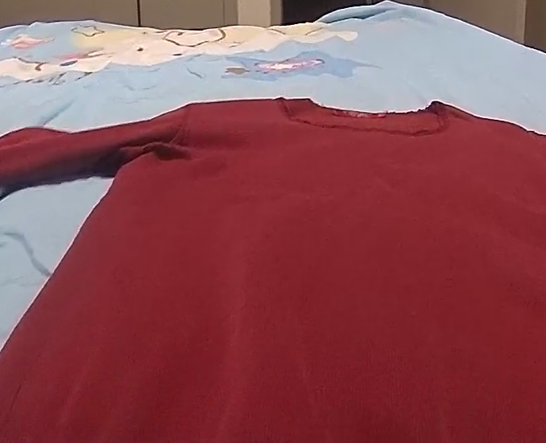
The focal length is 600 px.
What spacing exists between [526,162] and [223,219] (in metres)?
0.289

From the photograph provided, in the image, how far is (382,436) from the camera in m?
0.205

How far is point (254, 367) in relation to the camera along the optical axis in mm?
221

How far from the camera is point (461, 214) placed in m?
0.377

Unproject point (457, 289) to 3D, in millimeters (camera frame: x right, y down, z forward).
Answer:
(92, 31, 288)

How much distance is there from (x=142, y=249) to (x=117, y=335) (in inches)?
3.16

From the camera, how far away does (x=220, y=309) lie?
0.878ft

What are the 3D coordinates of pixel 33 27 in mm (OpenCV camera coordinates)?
(-730, -645, 1734)

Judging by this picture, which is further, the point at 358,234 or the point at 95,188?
the point at 95,188

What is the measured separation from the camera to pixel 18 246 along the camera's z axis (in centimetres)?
34.9

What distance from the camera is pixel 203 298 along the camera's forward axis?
27.8 cm

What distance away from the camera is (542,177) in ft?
1.508

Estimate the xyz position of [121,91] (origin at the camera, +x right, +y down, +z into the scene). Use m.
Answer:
(-0.213, -0.194, 0.838)

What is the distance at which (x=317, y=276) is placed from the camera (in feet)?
0.978

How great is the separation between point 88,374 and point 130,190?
195 mm

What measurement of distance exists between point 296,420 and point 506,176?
0.340 meters

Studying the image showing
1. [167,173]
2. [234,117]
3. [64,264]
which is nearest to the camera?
[64,264]

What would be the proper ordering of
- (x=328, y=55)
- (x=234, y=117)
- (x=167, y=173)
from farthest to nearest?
1. (x=328, y=55)
2. (x=234, y=117)
3. (x=167, y=173)

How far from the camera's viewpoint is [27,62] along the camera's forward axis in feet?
4.416

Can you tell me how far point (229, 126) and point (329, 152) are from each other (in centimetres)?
10.4

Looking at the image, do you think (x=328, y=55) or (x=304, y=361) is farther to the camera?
(x=328, y=55)

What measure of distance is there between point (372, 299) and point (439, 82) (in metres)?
0.657

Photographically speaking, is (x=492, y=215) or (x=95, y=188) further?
(x=95, y=188)
